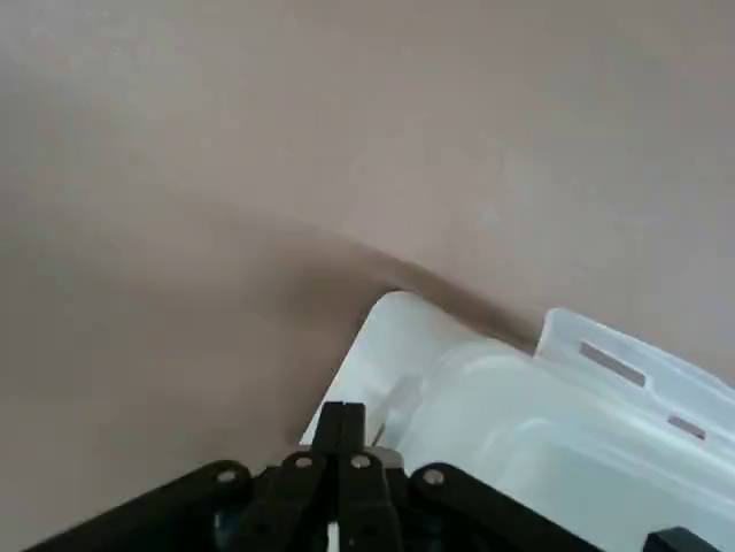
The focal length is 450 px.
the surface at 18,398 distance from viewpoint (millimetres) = 227
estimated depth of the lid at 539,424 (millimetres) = 137
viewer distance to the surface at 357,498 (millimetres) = 90
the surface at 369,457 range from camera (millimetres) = 110
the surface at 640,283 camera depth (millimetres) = 289
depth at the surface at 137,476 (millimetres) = 250
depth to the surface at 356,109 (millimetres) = 226
